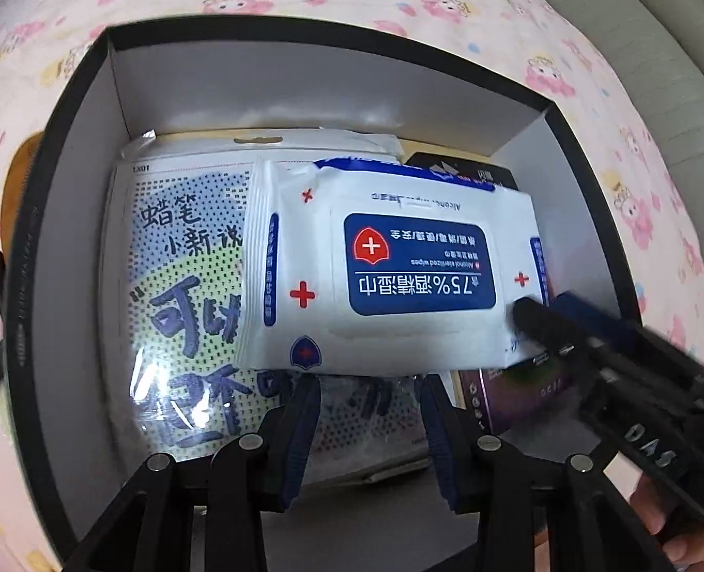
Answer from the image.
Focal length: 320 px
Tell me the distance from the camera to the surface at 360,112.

approximately 18.4cm

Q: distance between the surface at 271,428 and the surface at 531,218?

approximately 17.8cm

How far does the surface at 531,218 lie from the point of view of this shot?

approximately 16.9cm

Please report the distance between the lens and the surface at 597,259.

approximately 17.8cm

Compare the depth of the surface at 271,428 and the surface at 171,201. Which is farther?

the surface at 171,201

